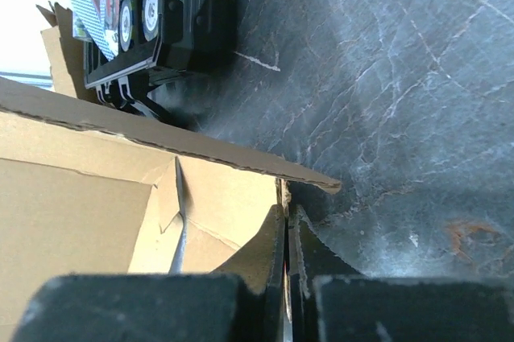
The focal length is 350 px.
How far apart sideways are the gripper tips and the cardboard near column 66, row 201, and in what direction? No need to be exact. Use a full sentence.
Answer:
The left-right offset of the cardboard near column 66, row 201 with respect to the end effector is 196 millimeters to the left.
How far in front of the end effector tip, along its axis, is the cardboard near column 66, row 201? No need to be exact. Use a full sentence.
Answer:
The forward offset of the cardboard near column 66, row 201 from the gripper's fingertips along the gripper's axis is 91 millimeters.
